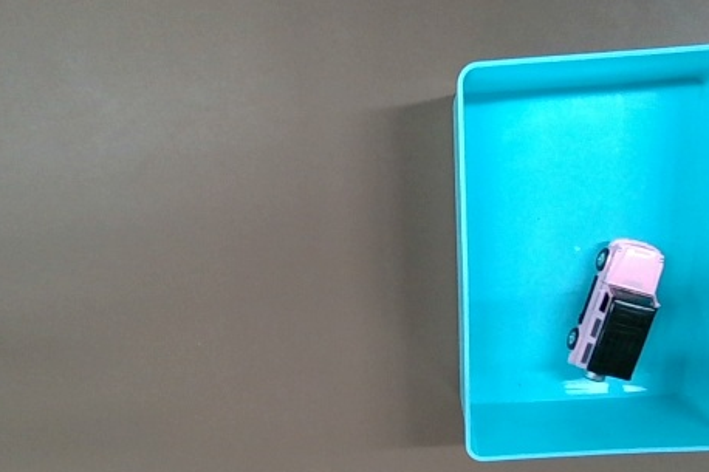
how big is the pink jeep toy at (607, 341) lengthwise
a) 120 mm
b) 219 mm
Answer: a
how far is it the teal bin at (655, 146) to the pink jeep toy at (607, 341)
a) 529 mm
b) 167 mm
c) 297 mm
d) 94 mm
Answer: b
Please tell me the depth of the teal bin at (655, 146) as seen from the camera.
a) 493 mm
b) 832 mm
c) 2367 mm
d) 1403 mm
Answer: a
